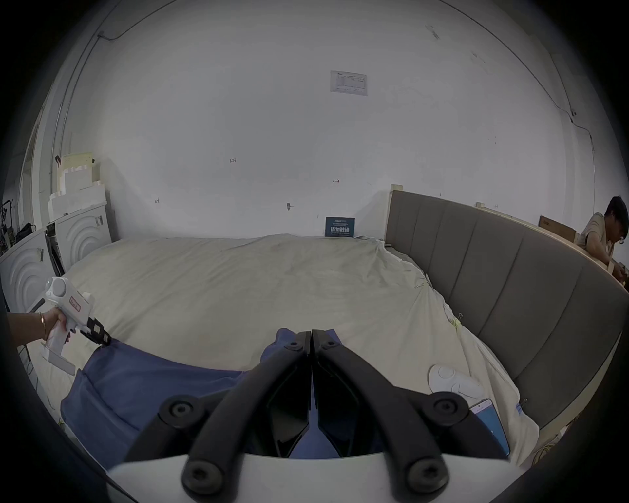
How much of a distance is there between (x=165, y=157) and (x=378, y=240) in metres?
1.50

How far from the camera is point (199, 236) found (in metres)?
1.09

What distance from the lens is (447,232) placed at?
488 mm

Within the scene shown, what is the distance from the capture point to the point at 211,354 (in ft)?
1.04

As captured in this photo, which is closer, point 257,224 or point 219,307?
point 219,307

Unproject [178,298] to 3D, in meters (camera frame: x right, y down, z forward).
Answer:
(-0.418, 0.144, 0.462)

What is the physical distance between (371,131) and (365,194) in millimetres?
383

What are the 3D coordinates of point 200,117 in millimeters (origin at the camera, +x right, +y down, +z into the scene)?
(-707, -836, 814)

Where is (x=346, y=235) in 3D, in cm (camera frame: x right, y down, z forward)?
(19.7, -10.0, 114.0)

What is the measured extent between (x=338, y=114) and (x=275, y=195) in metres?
0.61

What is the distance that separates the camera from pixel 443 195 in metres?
1.05

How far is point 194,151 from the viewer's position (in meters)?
0.90

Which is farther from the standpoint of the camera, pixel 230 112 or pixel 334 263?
pixel 230 112

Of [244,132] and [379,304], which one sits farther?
[244,132]

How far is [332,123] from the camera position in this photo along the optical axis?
0.89 metres

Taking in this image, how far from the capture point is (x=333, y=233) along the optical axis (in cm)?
113.3

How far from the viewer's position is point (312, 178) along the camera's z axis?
100.9 centimetres

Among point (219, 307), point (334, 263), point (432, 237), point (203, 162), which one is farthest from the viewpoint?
point (203, 162)

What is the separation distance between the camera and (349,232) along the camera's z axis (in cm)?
113.2

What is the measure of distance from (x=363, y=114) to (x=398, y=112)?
23.5 centimetres

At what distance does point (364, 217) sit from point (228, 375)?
1046 mm

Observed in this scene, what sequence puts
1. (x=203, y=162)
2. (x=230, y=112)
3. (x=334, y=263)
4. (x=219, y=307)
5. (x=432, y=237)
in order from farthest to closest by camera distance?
(x=203, y=162) > (x=230, y=112) > (x=334, y=263) > (x=432, y=237) > (x=219, y=307)

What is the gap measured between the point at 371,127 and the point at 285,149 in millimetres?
518
